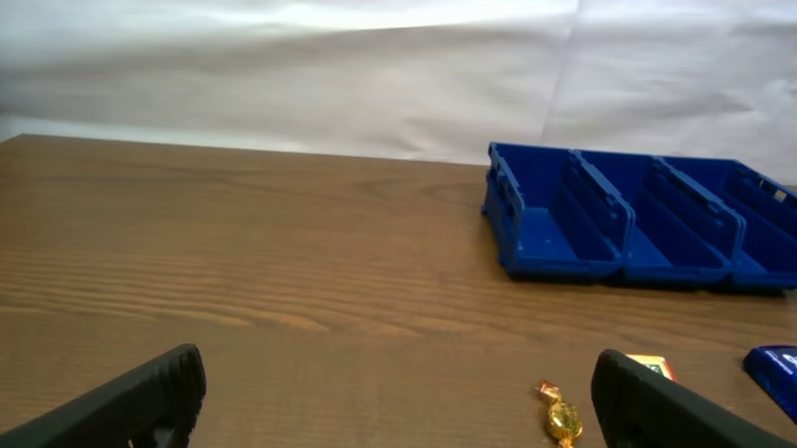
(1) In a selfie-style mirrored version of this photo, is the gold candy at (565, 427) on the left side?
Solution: Yes.
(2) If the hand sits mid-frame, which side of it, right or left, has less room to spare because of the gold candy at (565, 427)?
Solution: Right.
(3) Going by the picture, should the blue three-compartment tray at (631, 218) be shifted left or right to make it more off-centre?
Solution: Right.
